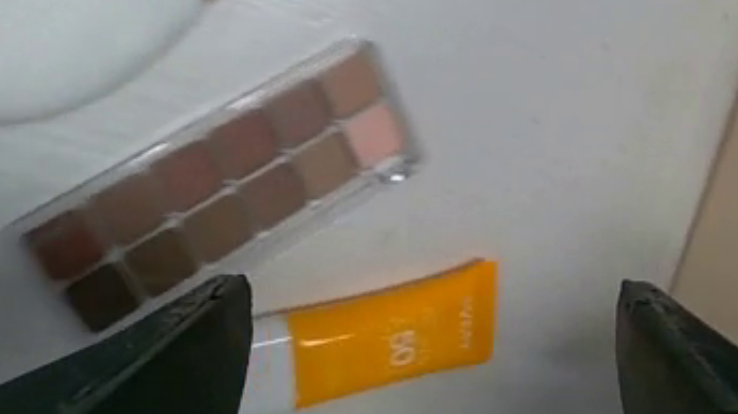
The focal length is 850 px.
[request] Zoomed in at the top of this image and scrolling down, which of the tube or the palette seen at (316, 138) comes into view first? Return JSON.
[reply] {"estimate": "the palette"}
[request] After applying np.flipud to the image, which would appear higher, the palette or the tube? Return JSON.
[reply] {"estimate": "the tube"}
